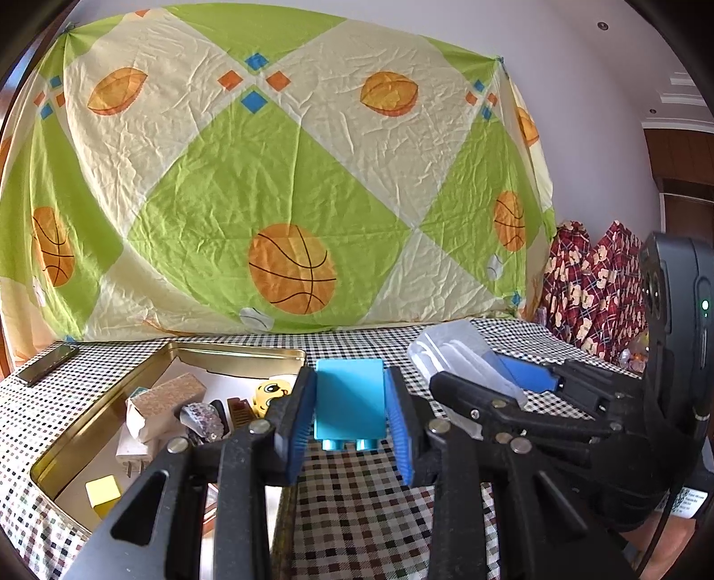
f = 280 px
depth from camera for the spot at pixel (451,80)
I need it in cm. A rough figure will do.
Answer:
50
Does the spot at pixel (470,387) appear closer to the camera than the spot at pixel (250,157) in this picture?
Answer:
Yes.
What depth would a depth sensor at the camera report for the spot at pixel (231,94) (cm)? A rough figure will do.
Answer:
35
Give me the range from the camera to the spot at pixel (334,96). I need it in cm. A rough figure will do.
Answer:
42
